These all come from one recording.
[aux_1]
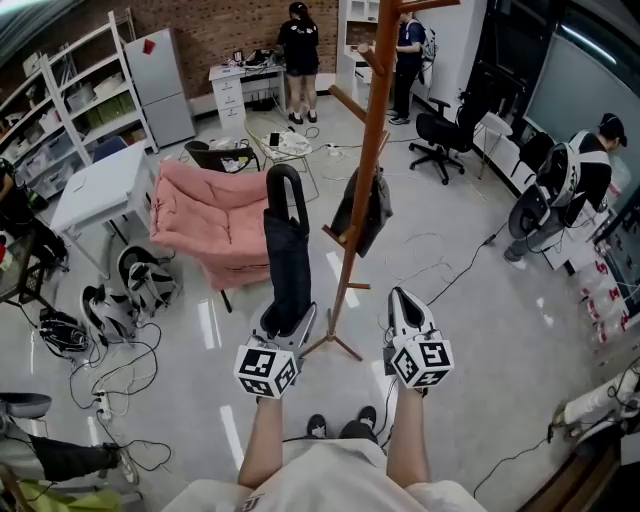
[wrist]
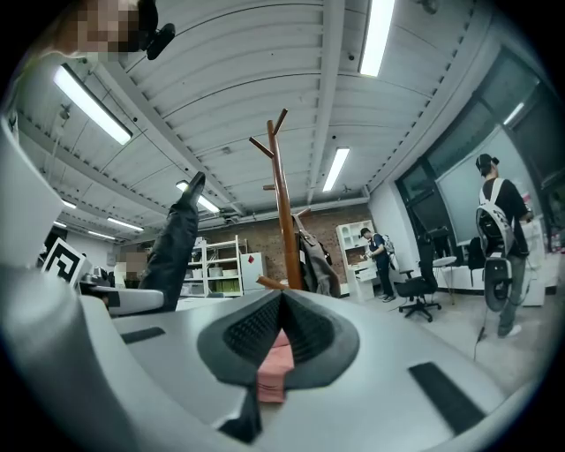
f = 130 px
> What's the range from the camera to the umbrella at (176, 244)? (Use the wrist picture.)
0.17m
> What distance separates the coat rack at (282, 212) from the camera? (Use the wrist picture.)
0.31m
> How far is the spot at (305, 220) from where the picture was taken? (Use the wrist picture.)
3.54m
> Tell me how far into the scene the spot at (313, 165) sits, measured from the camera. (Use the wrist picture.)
2.16m
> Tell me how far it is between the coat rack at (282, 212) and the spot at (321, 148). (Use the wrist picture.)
1.89m
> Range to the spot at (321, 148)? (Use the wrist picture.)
1.75m
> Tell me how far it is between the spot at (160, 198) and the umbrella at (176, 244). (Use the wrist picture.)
3.36m
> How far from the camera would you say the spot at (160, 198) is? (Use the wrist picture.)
2.29m
